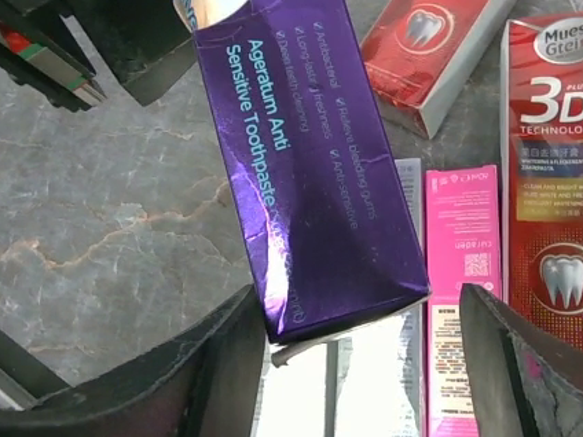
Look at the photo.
Q1. Which edge of the photo, right or left, is the red carton at [563, 216] nearer to?
A. right
B. left
A1. A

Q2. Assuming x increases rightward, does the pink carton at [462, 235] have a larger x-coordinate than the image's centre pixel?
A. yes
B. no
A2. A

